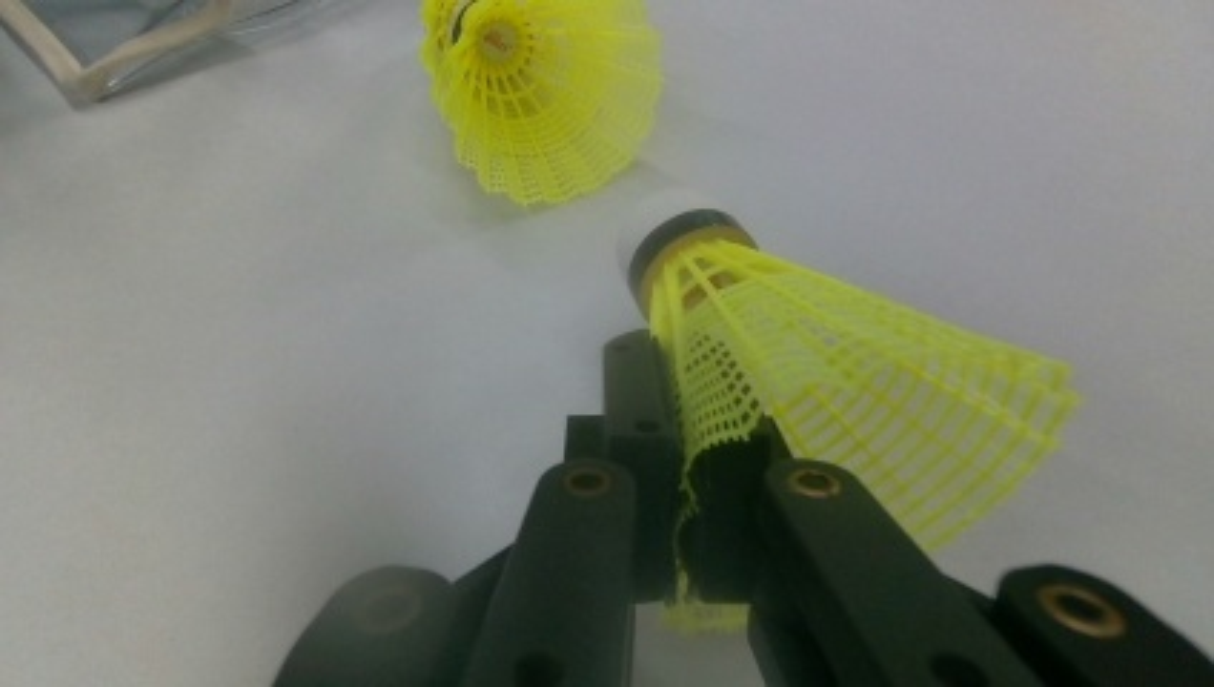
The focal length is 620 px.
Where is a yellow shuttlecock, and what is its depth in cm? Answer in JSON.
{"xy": [542, 64], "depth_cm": 20.7}
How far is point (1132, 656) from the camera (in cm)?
4.9
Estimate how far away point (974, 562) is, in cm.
11.3
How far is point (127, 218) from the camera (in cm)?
19.8
